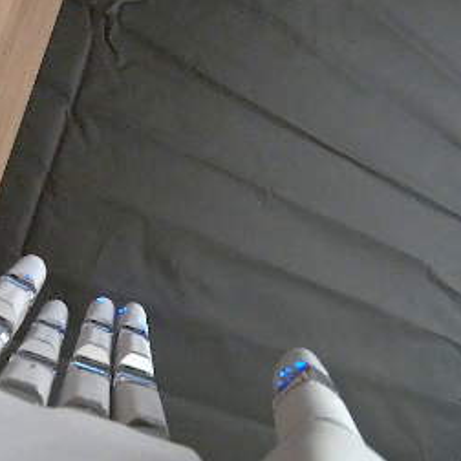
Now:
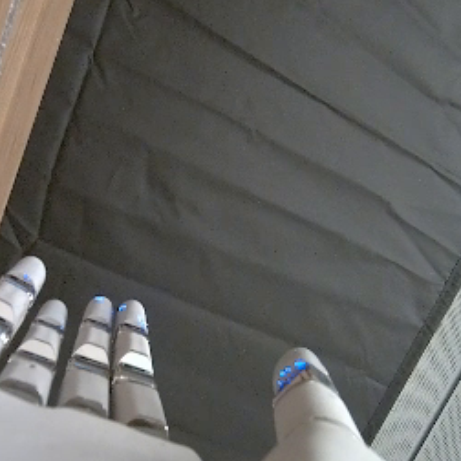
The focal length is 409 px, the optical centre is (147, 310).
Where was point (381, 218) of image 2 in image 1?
[422, 285]
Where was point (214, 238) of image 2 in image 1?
[229, 321]
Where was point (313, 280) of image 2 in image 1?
[351, 364]
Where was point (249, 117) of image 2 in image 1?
[262, 176]
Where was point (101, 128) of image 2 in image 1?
[84, 195]
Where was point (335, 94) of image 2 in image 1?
[357, 147]
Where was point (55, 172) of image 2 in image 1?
[27, 250]
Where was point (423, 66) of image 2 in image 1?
[450, 114]
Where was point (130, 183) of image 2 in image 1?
[122, 259]
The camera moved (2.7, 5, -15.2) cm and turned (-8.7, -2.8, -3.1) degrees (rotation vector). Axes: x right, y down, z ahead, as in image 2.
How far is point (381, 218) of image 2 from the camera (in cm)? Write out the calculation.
In image 1: (422, 285)
Lens distortion: small, but non-square pixels can throw off triangulation
Depth by eye ~ 73.7 cm
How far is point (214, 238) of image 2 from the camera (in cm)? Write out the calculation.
In image 1: (229, 321)
Lens distortion: small, but non-square pixels can throw off triangulation
Depth by eye ~ 71.1 cm
